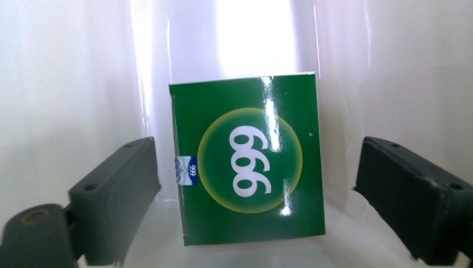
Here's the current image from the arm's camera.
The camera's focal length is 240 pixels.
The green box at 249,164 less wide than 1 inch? No
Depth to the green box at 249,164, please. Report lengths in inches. 4.9
